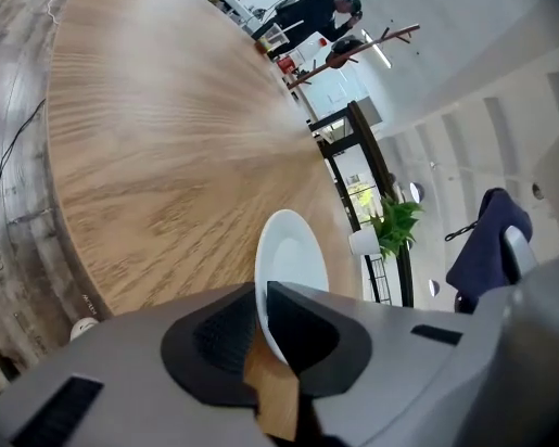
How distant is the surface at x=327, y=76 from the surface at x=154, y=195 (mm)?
Going straight from the surface at x=154, y=195 to the surface at x=327, y=76 covers 5536 mm.
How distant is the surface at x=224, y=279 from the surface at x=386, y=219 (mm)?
Going straight from the surface at x=386, y=219 to the surface at x=224, y=279 covers 572 mm.
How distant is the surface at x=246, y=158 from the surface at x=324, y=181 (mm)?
Going straight from the surface at x=324, y=181 to the surface at x=246, y=158 covers 390 mm.
